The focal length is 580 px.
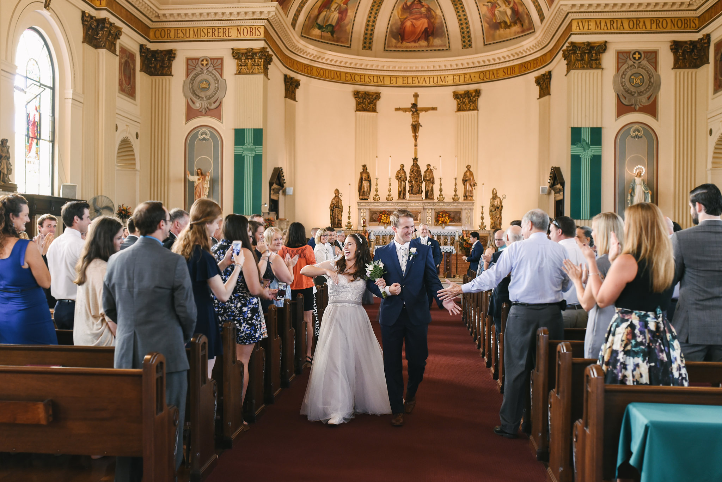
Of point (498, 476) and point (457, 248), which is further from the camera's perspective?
point (457, 248)

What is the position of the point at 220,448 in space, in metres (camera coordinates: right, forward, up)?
(-1.08, 4.49, -1.59)

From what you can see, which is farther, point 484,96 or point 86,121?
point 484,96

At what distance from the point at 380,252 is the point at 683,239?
2.39 m

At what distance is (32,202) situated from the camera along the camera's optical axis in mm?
10750

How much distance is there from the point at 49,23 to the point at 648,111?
14.2 meters

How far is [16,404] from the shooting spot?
311cm

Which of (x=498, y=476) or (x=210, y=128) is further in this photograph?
(x=210, y=128)

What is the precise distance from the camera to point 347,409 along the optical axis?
16.8ft

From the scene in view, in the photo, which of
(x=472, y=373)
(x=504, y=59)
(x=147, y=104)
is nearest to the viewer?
(x=472, y=373)

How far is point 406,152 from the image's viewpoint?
20.8 meters

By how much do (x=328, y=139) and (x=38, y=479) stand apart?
16.9 metres

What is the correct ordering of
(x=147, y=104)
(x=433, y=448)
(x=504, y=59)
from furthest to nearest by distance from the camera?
(x=504, y=59) > (x=147, y=104) > (x=433, y=448)

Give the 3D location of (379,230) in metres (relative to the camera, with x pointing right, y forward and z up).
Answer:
(0.60, 18.47, 0.32)

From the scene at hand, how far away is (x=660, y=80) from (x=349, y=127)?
9711 mm

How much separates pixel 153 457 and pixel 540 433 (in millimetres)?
2717

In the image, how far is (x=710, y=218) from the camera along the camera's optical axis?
12.7 feet

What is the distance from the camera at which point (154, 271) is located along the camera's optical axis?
331cm

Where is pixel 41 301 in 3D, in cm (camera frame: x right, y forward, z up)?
(-235, 430, -45)

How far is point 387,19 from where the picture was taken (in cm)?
2023

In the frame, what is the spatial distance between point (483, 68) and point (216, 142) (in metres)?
9.28

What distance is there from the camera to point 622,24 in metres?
15.0

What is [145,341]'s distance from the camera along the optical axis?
3369 mm
